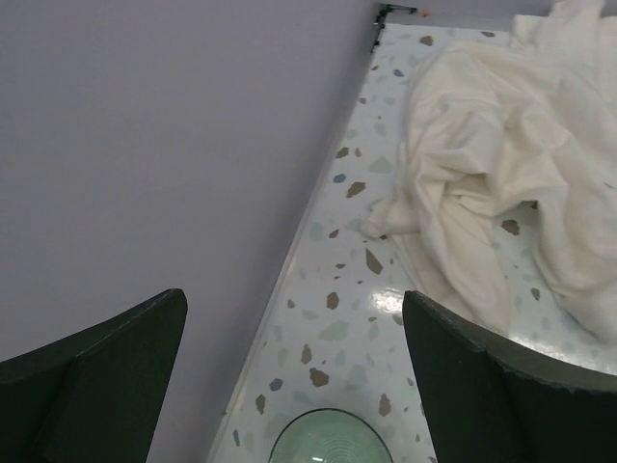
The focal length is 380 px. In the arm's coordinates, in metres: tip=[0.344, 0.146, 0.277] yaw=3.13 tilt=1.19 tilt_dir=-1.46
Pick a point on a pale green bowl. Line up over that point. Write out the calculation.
Pale green bowl: pixel (326, 434)
Going straight down, the gripper lands at: (378, 339)
Error right in the picture ≈ -0.052 m
Error up in the picture ≈ -0.089 m
Picture right, in the arm's axes = (cos(yaw), sin(yaw)) = (cos(3.13), sin(3.13)) = (-1.000, 0.012)
Picture up, in the arm's axes = (-sin(yaw), cos(yaw)) = (-0.012, -1.000)
Move = error right * picture right + error up * picture up = -0.052 * (-1.000, 0.012) + (-0.089) * (-0.012, -1.000) = (0.053, 0.088) m
Target = tip + move = (0.344, 0.146) + (0.053, 0.088) = (0.397, 0.234) m
Length of the move = sqrt(0.053^2 + 0.088^2) = 0.103 m
Lined up to begin with (within 0.02 m)? 0.103 >= 0.02, so no
